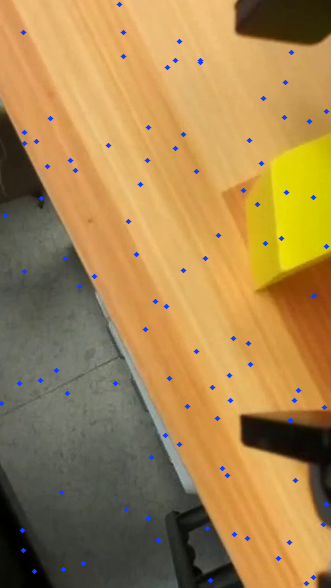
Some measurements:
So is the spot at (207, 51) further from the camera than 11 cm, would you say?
Yes

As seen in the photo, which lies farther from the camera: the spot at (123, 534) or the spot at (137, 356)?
The spot at (123, 534), by depth.

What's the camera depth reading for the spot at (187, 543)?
45.9 cm or so.

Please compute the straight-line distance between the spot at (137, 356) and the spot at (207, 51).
Looks like 9.6 cm.

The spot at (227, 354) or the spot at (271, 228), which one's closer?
The spot at (271, 228) is nearer the lens.

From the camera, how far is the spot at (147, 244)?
That's 21.1 cm.

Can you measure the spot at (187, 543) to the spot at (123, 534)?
~34.3 cm

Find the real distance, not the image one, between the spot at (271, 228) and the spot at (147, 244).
It's about 4.7 cm.

